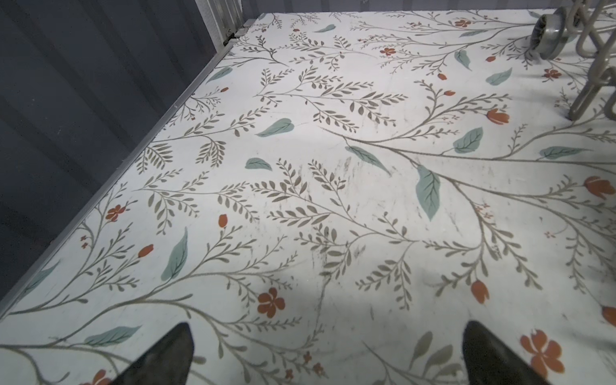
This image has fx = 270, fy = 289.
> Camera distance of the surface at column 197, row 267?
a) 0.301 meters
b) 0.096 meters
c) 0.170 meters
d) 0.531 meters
c
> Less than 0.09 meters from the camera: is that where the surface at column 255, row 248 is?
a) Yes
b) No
b
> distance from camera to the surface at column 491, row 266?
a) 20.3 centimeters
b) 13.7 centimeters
b
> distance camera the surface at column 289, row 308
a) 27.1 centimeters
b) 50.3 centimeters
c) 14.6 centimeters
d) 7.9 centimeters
c
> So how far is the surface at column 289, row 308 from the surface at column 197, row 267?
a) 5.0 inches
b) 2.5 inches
b
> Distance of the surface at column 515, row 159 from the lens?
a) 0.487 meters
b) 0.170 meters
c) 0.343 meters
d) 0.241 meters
b
